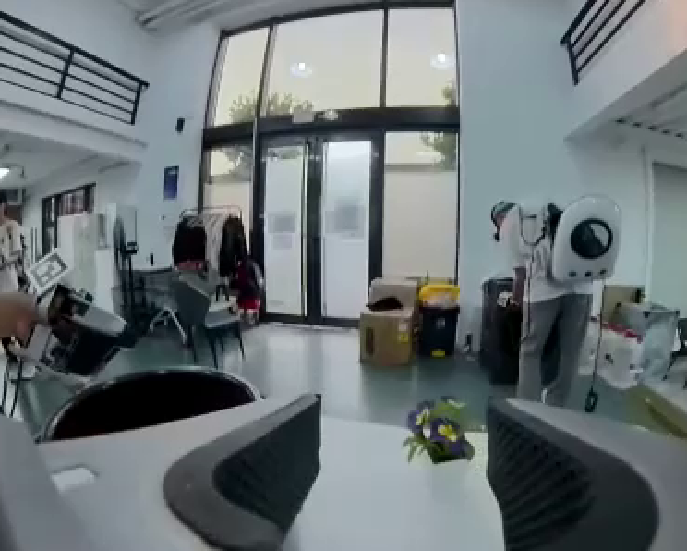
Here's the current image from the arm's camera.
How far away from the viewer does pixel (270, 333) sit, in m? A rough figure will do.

About 3.47 m.

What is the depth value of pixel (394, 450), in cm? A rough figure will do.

About 49 cm.

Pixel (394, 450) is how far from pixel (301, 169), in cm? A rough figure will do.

About 356 cm.

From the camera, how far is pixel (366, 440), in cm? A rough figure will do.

About 53 cm.

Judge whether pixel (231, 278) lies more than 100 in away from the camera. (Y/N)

Y.

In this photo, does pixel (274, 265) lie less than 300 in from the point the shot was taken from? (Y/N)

Y.

